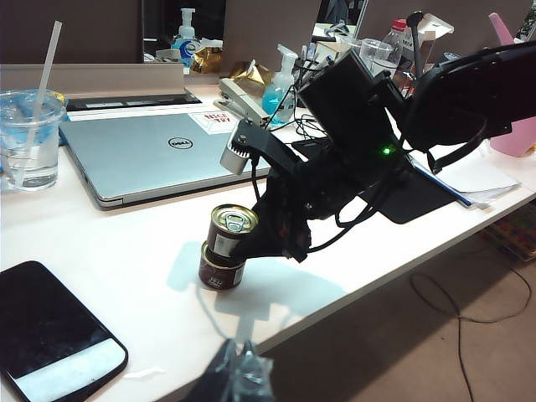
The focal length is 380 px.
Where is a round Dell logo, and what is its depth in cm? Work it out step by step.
Pixel: (179, 142)
Edge pixels: (168, 143), (192, 143)
Size in pixels = 192 - 168 = 24 px
True size: about 3.9 cm
Distance = focal length * true size / size in pixels = 380 * 3.9 / 24 = 61.8 cm
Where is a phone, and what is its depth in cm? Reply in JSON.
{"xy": [60, 353], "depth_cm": 33.1}
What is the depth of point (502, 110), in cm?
28.6
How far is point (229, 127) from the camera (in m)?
0.74
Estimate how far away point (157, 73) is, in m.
0.85
